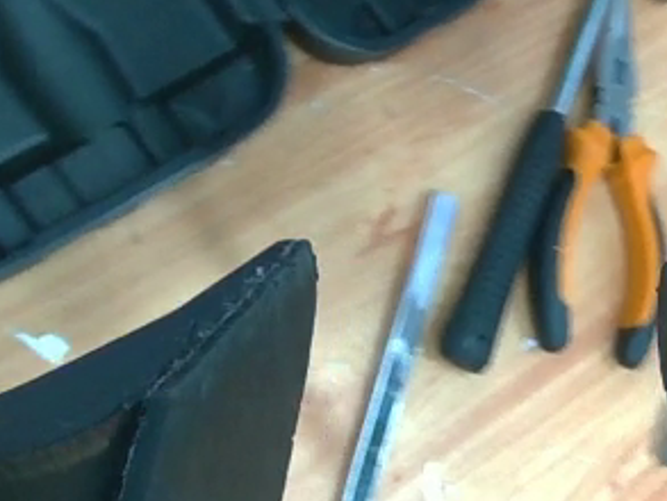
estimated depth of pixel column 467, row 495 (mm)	320
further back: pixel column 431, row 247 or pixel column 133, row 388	pixel column 431, row 247
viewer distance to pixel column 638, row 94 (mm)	375
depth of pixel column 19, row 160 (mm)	279
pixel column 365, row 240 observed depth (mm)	327
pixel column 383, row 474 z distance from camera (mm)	313
